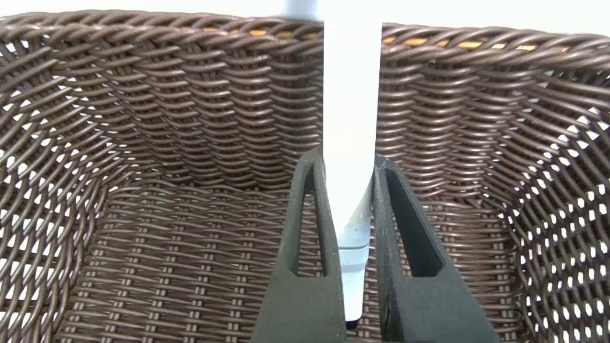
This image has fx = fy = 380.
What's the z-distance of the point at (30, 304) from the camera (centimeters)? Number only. 18.0
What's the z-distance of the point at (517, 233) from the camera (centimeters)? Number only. 19.2
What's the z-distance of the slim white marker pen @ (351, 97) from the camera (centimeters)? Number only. 11.3
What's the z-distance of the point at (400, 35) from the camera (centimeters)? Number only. 14.8
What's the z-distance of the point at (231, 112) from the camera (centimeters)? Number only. 18.3
